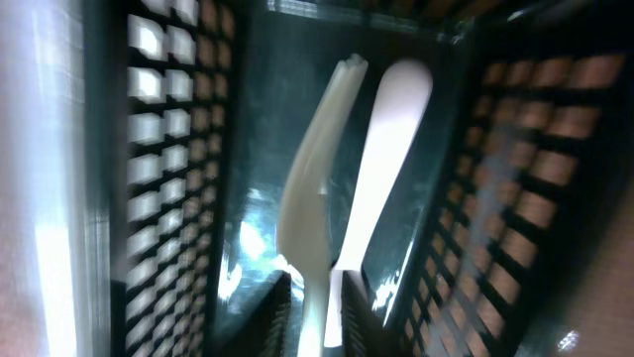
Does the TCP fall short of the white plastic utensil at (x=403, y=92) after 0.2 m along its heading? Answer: no
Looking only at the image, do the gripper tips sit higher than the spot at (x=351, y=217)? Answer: No.
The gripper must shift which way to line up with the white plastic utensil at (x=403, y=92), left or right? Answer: To grasp the white plastic utensil at (x=403, y=92), the jaws have to slide right.
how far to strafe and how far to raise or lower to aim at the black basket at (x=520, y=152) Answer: The end effector points straight at the black basket at (x=520, y=152) after shifting 0.067 m to the right and 0.036 m up.
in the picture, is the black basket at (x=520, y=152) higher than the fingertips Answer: Yes.
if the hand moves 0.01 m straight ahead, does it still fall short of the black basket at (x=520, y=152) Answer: yes
